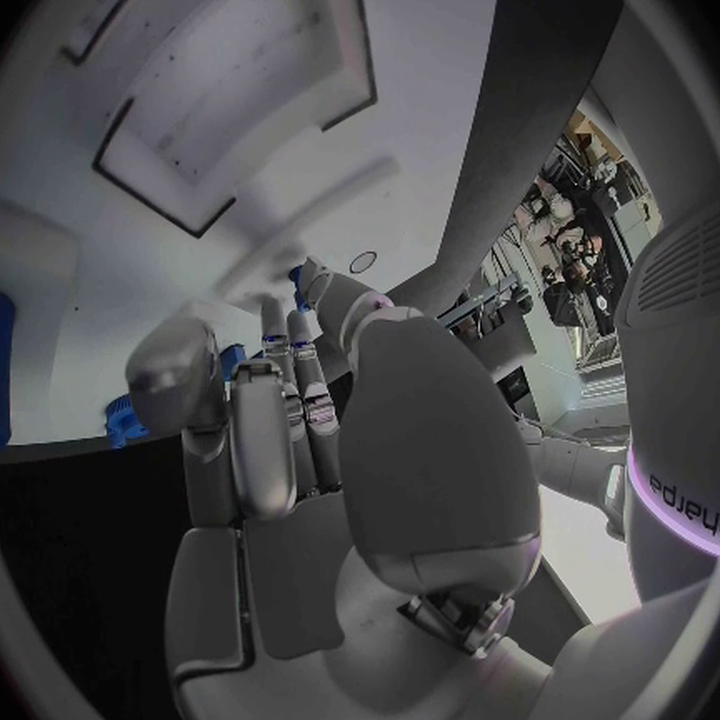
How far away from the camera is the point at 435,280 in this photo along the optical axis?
32.1 centimetres

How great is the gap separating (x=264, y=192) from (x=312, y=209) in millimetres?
26

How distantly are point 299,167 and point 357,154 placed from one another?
0.027m

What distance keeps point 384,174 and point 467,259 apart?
260 mm

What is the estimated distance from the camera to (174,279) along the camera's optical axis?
0.083 meters

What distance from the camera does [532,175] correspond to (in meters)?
0.164

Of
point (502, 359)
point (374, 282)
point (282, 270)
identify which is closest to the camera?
point (282, 270)

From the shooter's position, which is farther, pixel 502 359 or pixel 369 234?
pixel 502 359

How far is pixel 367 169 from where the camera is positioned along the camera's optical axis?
93 millimetres

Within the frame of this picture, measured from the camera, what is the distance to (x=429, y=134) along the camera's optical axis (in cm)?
8.8

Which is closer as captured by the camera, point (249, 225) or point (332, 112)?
point (332, 112)

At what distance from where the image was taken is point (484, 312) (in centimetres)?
130.7

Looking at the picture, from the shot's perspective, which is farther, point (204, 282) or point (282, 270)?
point (282, 270)

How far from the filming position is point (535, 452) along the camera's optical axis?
37.5cm

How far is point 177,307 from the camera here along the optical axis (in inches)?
3.88

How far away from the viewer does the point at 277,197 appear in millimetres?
83

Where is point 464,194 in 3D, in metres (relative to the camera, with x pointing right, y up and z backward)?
(0.089, 0.113, -0.161)

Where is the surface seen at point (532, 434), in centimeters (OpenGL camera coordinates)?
(37.2, -12.8, -39.2)

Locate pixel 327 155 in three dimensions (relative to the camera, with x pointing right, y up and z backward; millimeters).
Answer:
(-13, 68, -78)

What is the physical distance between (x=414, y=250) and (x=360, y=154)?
0.122 m

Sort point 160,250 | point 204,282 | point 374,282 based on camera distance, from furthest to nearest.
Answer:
point 374,282
point 204,282
point 160,250

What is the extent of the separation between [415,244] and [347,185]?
0.108 meters

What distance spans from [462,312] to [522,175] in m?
1.146
